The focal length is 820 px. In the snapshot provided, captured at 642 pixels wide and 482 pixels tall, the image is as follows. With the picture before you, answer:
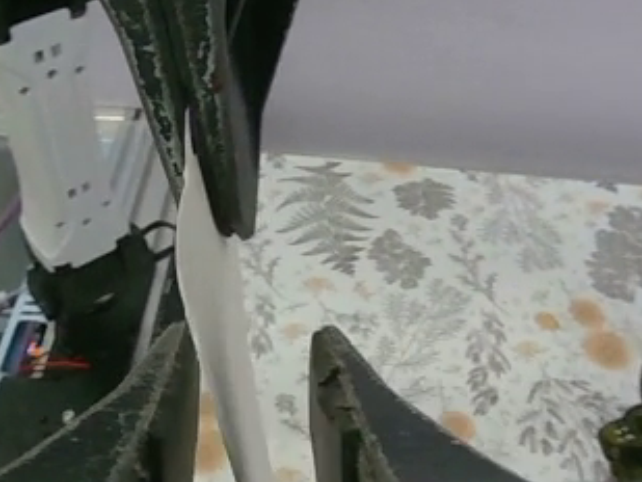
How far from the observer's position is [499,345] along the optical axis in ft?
2.35

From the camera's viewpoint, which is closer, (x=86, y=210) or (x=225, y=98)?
(x=225, y=98)

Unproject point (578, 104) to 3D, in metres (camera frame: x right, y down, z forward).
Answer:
(0.270, -0.143, 0.877)

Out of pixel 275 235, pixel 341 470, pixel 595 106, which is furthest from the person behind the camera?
pixel 595 106

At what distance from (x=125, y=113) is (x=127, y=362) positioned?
338 mm

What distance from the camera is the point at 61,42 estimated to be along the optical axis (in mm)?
444

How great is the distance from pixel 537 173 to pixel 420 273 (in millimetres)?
260

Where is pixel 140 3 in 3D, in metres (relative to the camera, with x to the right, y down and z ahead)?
(-0.031, -0.040, 0.136)

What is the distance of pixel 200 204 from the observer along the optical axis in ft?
0.49

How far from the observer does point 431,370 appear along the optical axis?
27.34 inches

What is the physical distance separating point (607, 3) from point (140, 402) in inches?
30.79

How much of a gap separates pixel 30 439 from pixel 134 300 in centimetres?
13.9

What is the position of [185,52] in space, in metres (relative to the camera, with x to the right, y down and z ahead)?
(-0.023, -0.033, 0.140)

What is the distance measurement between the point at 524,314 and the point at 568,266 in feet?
0.25

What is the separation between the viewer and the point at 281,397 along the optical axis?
667 mm

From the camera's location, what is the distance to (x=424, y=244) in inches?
31.18

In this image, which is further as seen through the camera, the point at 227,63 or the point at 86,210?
the point at 86,210

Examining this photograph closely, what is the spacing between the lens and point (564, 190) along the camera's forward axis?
0.85 meters

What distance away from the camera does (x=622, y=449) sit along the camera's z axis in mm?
462

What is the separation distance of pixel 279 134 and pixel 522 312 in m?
0.35

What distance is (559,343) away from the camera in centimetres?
72.0

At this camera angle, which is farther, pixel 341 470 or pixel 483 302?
pixel 483 302

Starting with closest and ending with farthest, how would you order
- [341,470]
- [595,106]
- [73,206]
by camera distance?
1. [341,470]
2. [73,206]
3. [595,106]
